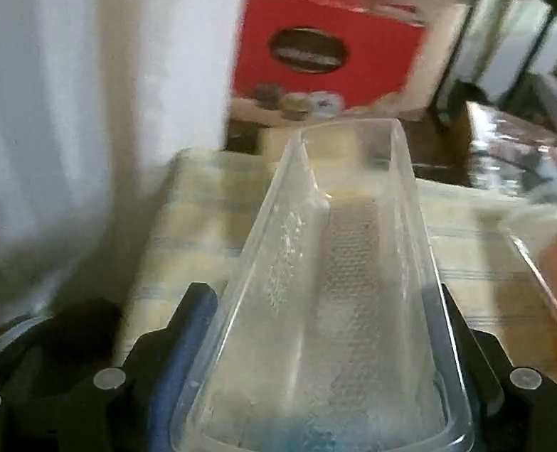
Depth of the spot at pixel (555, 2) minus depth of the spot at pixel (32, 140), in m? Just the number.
0.413

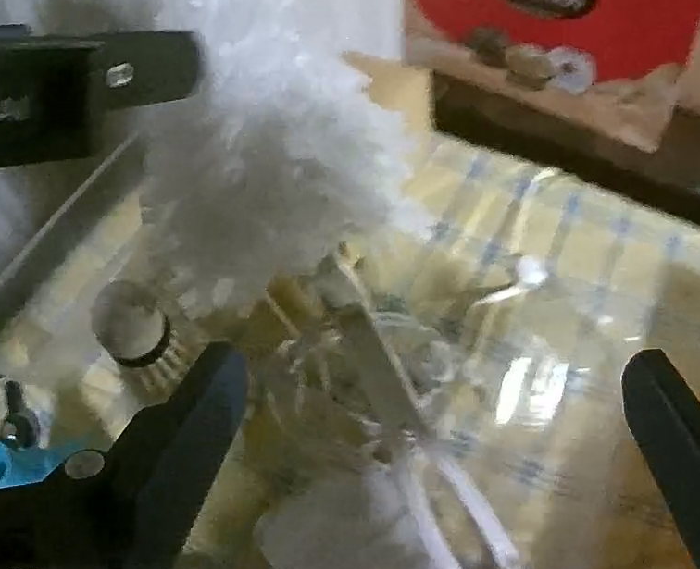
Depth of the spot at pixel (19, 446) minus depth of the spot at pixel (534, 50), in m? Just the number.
-0.293

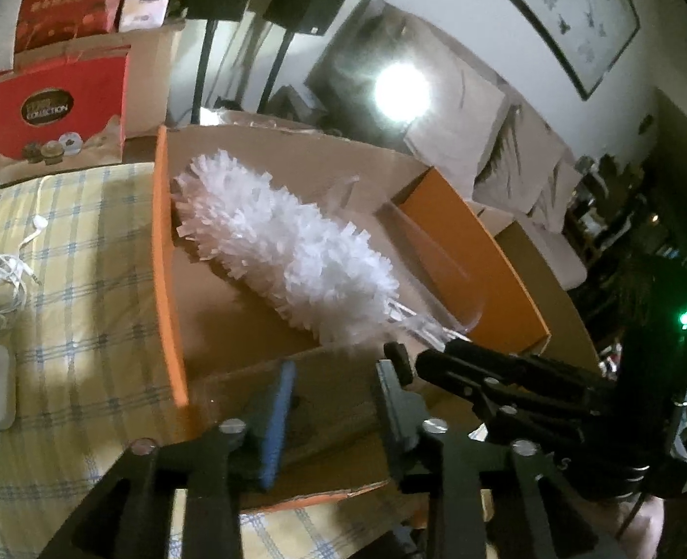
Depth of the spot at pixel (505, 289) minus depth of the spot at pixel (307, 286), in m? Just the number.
0.070

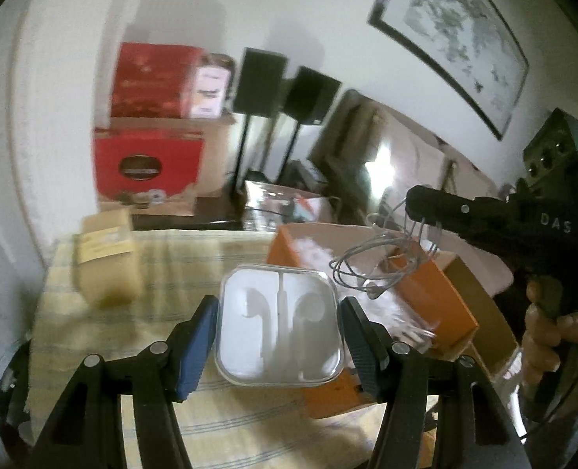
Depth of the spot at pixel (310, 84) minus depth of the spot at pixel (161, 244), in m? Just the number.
0.442

